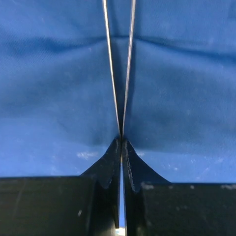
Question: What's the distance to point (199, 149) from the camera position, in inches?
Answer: 5.5 in

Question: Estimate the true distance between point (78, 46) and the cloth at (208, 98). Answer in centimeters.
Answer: 7.7 cm

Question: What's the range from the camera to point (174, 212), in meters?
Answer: 0.030 m

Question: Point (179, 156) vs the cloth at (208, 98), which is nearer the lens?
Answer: the cloth at (208, 98)

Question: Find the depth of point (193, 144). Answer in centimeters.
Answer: 13.6 cm

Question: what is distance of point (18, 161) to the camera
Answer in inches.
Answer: 6.8 in

